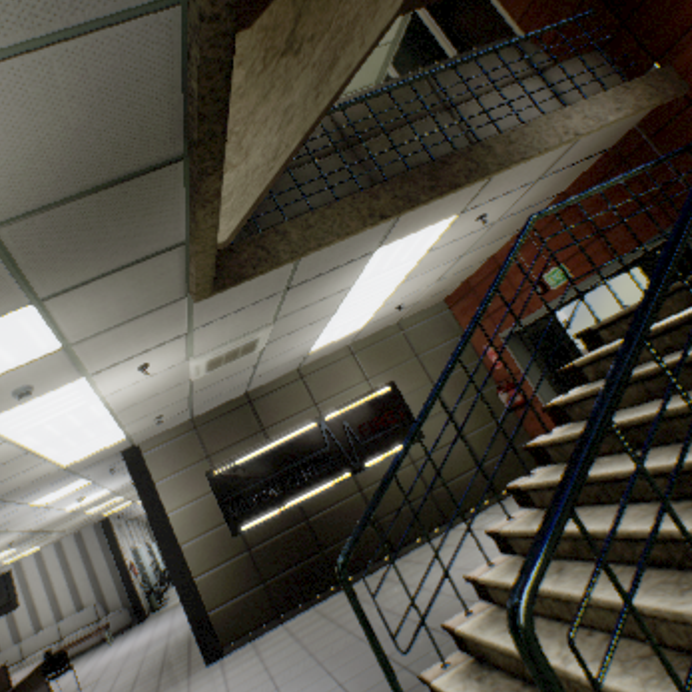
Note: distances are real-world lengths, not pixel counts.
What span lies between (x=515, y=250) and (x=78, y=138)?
3.83 metres

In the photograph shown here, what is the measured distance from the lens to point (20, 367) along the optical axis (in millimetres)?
4390

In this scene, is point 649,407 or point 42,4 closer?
point 42,4

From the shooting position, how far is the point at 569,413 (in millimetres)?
4965

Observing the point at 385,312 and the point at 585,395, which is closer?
the point at 585,395

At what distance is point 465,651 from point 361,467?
20.9 feet

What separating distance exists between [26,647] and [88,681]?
23.8ft

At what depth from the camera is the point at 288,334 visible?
26.5 feet

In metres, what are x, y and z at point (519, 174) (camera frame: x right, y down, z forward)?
(1.63, -1.71, 6.44)

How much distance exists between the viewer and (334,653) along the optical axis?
7.30m

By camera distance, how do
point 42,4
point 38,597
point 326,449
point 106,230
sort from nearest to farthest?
point 42,4 < point 106,230 < point 326,449 < point 38,597

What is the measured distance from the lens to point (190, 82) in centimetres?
240

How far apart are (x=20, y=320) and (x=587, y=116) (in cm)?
509

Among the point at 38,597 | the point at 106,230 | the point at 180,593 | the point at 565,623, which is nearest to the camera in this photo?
the point at 106,230

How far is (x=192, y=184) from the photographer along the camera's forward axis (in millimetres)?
3134

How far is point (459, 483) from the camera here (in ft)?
36.8

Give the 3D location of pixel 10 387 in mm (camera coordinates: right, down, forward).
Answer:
(-2619, 330, 4674)

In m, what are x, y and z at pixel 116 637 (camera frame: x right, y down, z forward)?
(-6.98, 8.60, 19.37)

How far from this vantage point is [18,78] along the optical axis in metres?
1.90

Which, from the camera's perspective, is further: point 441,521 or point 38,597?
point 38,597

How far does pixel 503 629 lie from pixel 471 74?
15.8 ft

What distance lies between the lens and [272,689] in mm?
7071

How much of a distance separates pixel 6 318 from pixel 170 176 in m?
1.42
